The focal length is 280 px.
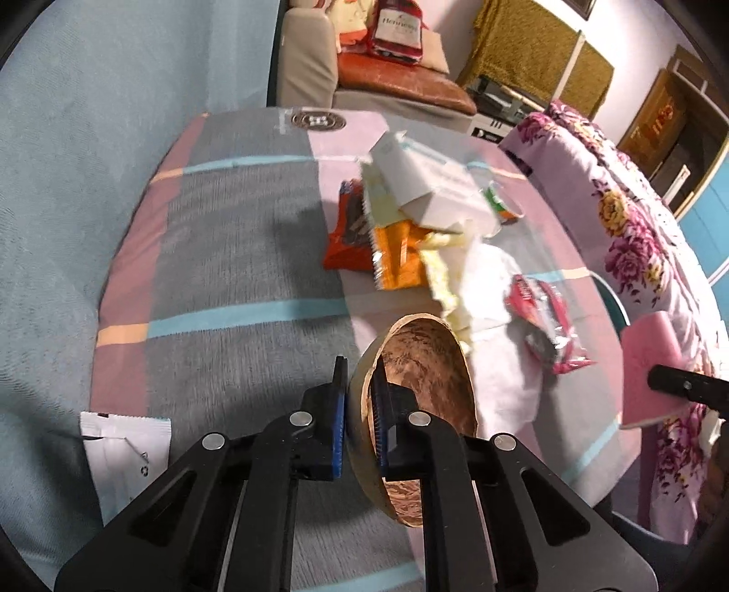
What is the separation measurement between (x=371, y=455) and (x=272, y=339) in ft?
0.401

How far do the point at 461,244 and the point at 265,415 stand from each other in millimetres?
179

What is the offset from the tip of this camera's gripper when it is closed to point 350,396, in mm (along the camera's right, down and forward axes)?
(-2, 2, -32)

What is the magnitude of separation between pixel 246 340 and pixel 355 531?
14.7 centimetres

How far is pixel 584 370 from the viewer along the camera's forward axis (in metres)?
0.228

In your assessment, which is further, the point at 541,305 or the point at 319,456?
the point at 541,305

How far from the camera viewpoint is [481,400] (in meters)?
0.182

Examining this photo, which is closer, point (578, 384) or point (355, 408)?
point (355, 408)

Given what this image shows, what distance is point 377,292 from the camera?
0.732 feet

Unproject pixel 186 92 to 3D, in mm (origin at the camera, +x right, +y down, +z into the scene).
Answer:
(-270, -325, 293)

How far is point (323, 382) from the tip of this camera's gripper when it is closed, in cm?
5.7

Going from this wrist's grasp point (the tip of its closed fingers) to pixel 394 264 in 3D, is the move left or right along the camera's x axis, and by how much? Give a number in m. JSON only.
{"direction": "right", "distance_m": 0.024}

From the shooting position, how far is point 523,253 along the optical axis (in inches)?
11.57

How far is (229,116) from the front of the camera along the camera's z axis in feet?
1.104

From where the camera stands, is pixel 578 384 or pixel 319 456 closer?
pixel 319 456

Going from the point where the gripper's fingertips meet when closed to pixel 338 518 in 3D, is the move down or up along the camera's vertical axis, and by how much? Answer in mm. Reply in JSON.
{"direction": "down", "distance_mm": 102}

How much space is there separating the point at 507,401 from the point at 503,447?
0.514 ft

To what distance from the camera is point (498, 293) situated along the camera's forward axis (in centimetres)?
22.9

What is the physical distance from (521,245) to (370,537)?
0.338m

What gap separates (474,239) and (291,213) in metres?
0.163

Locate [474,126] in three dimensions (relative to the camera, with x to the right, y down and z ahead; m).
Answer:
(0.668, -0.966, 1.279)

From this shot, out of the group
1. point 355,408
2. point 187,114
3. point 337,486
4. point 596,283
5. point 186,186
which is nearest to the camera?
point 355,408

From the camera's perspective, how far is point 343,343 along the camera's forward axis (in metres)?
0.195

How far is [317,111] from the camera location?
38.0 cm

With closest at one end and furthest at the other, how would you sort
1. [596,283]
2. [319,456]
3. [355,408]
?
[319,456] → [355,408] → [596,283]

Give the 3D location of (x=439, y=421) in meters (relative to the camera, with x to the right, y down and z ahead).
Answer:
(0.025, 0.038, 0.076)

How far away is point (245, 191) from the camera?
25.4cm
